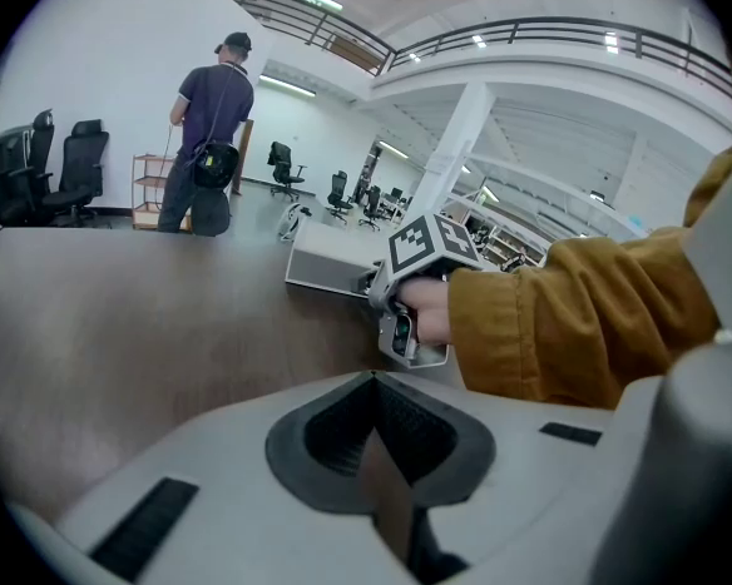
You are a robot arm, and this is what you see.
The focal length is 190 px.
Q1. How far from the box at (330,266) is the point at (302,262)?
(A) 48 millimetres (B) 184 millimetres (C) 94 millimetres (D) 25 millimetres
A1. (A) 48 millimetres

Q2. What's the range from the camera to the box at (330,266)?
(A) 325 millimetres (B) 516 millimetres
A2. (A) 325 millimetres

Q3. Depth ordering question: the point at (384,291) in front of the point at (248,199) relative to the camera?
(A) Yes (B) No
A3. (A) Yes

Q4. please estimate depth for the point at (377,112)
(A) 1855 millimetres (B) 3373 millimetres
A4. (B) 3373 millimetres

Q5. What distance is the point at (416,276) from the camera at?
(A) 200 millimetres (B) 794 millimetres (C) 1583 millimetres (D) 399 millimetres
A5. (A) 200 millimetres

